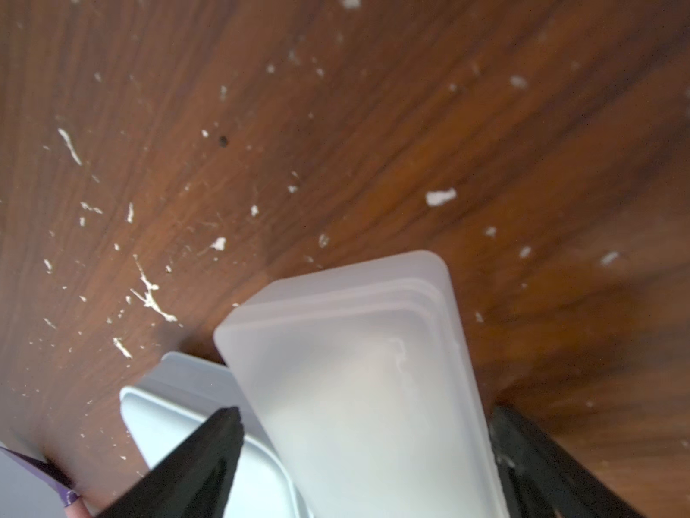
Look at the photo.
- How far does the camera sit from the spot at (140, 289)? Answer in inches.
- 5.3 in
- how far away is the spot at (517, 421) from the camera in this shot
Answer in inches.
- 3.1 in
- Which is closer to where the photo was taken from, the spot at (99, 461) or the spot at (529, 360)?
- the spot at (529, 360)
- Of the spot at (450, 99) and the spot at (57, 378), which is a longer way from the camera?
- the spot at (57, 378)
- From the spot at (79, 265), how far is the spot at (450, 99)? Answer in inches.
- 6.9 in
- what is distance between the spot at (99, 461) and the spot at (57, 378)
Answer in inches.
- 4.0 in
